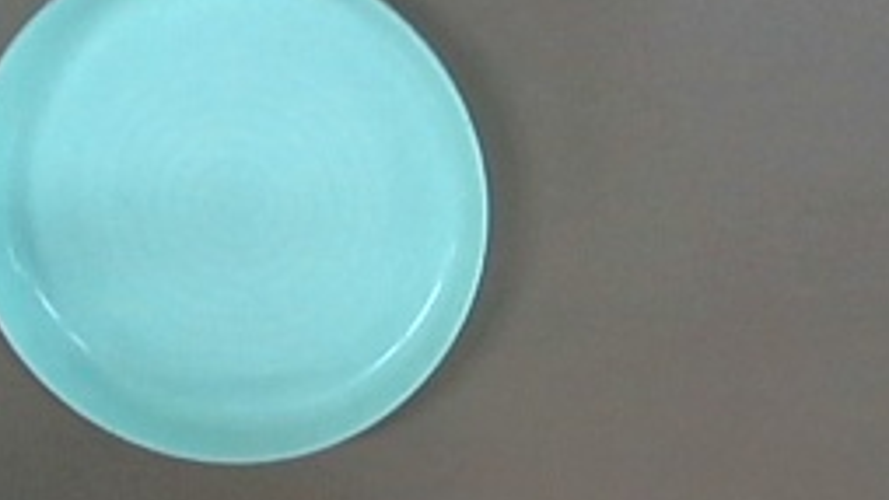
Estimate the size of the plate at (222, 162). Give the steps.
Actual span ≈ 18.7 cm
Edge pixels: (36, 15), (412, 391)
Span in pixels = √((412 - 36)² + (391 - 15)²) = 532 px
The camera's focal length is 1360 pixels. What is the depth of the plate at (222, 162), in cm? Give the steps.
Depth = focal length · actual span / span in pixels = 1360 · 18.7 / 532 = 47.8 cm
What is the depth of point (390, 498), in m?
0.517
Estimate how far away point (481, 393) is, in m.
0.508
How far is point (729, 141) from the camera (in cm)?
48.7
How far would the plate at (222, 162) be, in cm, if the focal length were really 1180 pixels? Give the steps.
Depth = focal length · actual span / span in pixels = 1180 · 18.7 / 532 = 41.5 cm
